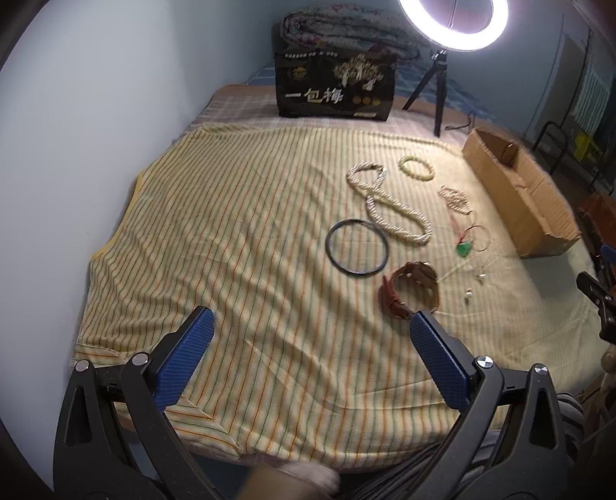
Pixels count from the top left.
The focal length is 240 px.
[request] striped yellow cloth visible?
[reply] yes
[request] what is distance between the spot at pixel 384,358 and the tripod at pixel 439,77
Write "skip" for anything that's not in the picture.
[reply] Straight line: 21.0 inches.
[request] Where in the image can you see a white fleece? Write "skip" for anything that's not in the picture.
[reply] skip
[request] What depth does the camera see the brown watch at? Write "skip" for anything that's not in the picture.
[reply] I'd estimate 9.0 inches.
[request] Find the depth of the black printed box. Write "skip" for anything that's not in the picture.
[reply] Somewhere near 15.5 inches.
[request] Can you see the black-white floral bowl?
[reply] no
